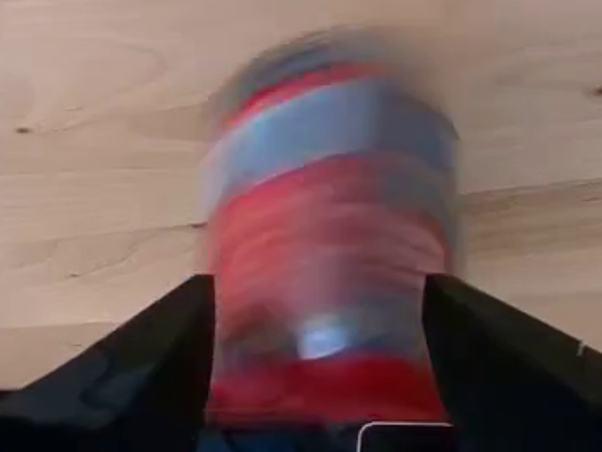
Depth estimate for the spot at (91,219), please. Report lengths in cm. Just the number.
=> 22.5
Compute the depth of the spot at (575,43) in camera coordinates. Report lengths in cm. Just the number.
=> 16.1
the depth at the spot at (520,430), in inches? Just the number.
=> 2.9
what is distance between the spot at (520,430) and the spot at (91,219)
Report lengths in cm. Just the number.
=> 19.3
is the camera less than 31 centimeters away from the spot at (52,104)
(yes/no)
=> yes
